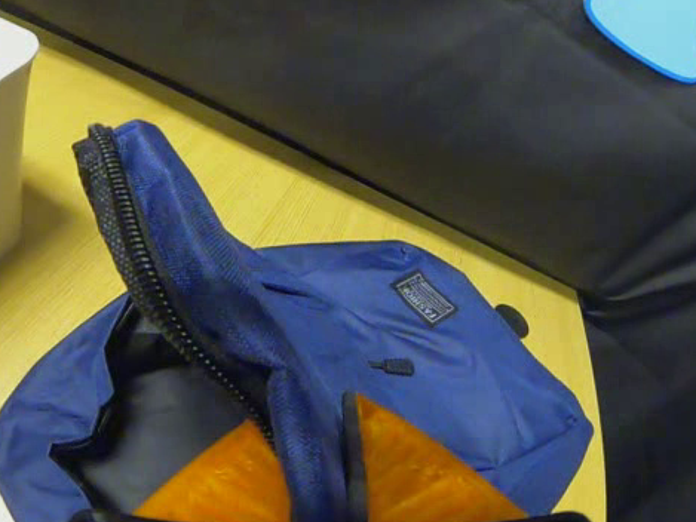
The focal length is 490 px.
Q1. Say the depth of the point at (x=570, y=282). Reply in plain English.
A1. About 0.634 metres.

Q2. What is the direct line distance between the point at (x=570, y=282) and the point at (x=336, y=447)? Reply in plain English.
A2. approx 0.613 metres

Q3. how far away is the point at (x=76, y=89) from the camera in this shot
Reply in plain English.
A3. Around 0.513 metres.

